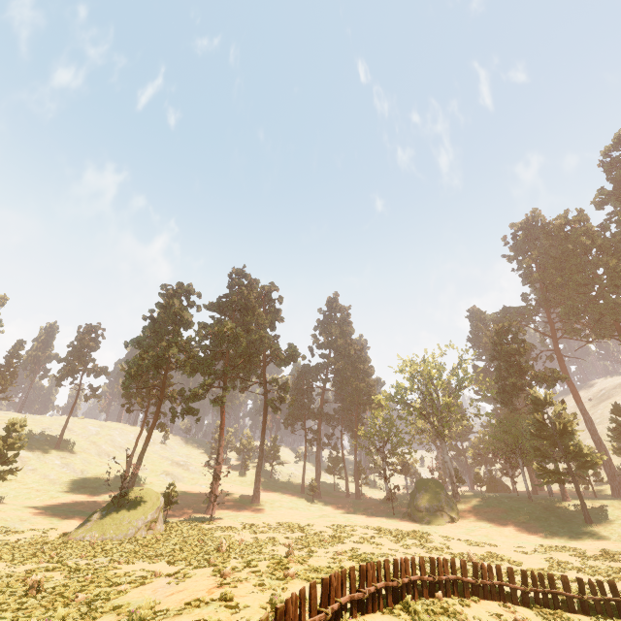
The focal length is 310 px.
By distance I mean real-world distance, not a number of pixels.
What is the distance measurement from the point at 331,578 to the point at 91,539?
23.3 m

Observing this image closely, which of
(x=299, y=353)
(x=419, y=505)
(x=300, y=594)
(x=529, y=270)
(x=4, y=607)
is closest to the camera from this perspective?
(x=300, y=594)

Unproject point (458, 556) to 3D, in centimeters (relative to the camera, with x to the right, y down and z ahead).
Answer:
(1142, 1899, 2397)

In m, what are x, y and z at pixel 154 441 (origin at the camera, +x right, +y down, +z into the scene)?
(-38.62, 32.60, 77.00)

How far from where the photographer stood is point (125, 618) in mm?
8766

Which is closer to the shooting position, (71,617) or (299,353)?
(71,617)

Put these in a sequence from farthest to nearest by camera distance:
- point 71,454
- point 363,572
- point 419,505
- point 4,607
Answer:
point 71,454 → point 419,505 → point 4,607 → point 363,572

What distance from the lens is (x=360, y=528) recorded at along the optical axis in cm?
3188

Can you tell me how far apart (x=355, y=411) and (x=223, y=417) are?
30.5 m

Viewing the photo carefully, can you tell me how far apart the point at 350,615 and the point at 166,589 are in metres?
7.23

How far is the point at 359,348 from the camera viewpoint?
215 feet

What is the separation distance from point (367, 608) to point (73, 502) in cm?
4588

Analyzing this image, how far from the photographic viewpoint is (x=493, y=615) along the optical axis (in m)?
12.0

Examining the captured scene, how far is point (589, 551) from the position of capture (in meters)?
25.0

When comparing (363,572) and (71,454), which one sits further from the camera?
(71,454)

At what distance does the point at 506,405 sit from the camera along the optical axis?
44000mm

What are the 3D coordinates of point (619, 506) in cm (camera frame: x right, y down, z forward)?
(3536, 2237, 3553)

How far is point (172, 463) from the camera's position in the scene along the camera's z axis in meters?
65.7

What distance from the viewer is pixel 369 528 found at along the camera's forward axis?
31.7m

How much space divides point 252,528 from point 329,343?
140 feet

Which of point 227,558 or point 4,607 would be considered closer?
point 4,607

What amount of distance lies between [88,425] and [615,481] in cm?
10167

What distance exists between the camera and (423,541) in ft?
90.4
